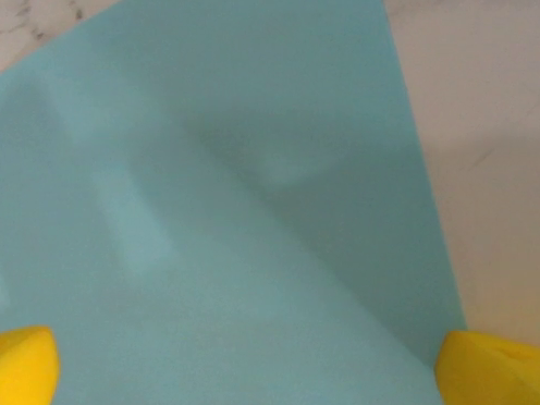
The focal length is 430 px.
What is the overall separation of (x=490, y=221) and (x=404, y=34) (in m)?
0.041

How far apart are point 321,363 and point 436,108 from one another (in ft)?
0.217

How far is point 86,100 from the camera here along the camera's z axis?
0.123 metres

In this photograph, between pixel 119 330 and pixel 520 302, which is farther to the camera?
pixel 119 330

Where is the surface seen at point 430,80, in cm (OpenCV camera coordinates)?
(3.2, -2.4, 8.5)

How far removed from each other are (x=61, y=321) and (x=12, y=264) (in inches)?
1.16

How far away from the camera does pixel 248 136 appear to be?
104mm

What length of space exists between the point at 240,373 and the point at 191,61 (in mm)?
85

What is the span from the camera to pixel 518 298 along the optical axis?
87 mm

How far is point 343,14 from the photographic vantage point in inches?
3.50

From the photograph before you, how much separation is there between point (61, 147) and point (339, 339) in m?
0.100

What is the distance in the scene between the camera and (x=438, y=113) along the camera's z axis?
0.282 ft

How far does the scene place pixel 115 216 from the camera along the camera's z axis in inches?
5.01

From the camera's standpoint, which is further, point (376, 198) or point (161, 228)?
point (161, 228)

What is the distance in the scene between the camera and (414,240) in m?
0.093

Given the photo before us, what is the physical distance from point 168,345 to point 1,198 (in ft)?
0.268

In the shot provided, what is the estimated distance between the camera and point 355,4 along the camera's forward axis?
0.088 m

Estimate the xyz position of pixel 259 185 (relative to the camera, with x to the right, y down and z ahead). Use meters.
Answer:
(-0.003, -0.004, 0.105)

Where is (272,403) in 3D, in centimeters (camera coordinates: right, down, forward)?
(0.1, 5.4, 11.7)

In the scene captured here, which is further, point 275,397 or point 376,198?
point 275,397

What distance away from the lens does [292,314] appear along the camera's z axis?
10.9 cm
